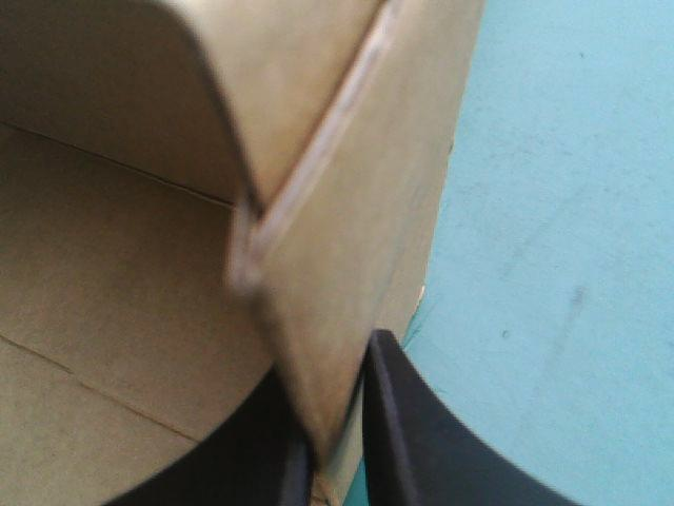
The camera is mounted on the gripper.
[request] closer one? the surface at [645, 461] / the surface at [651, 45]
[reply] Comparing the surface at [645, 461] with the surface at [651, 45], the nearer to the camera is the surface at [645, 461].
[request] What's the z-distance of the surface at [462, 335] from the camera, in cm?
[reply] Looking through the camera, the surface at [462, 335] is about 22.5 centimeters away.
[request] Depth to the surface at [479, 486], please. I need it in cm.
[reply] The camera is separated from the surface at [479, 486] by 6.3 centimeters.
[request] how far between the surface at [645, 461] and the surface at [630, 317]
I need it in cm.
[reply] The segment joining the surface at [645, 461] and the surface at [630, 317] has a length of 5.7 centimeters.
[request] The surface at [456, 343] — depth, in cm?
[reply] Measured from the camera, the surface at [456, 343] is 22.4 centimeters away.
[request] Give the range difference of the surface at [630, 317] relative to the surface at [384, 435]. I need it in cm.
[reply] The depth of the surface at [630, 317] minus the depth of the surface at [384, 435] comes out to 14.4 centimeters.
[request] What distance is there between the surface at [462, 335] and the surface at [479, 486], in cm?
[reply] Going straight from the surface at [462, 335] to the surface at [479, 486] covers 16.7 centimeters.
